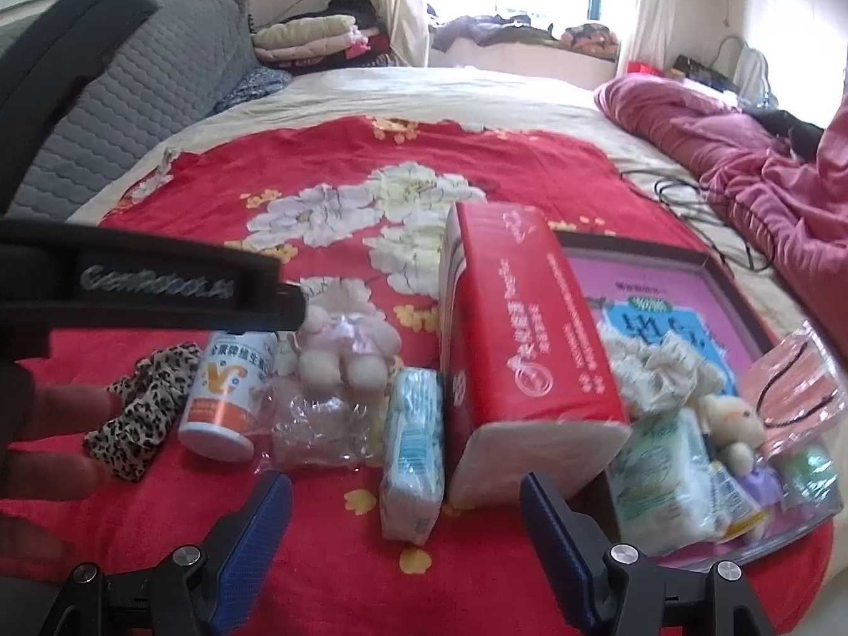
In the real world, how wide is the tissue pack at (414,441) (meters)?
0.025 m

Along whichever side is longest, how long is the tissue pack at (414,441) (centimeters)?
8.9 cm

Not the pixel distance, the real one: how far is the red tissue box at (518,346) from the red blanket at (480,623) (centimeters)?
13.3 cm

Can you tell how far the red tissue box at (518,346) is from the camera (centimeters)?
16.4 cm

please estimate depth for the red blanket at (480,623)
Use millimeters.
156 mm

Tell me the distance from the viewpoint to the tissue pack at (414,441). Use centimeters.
16.7 cm

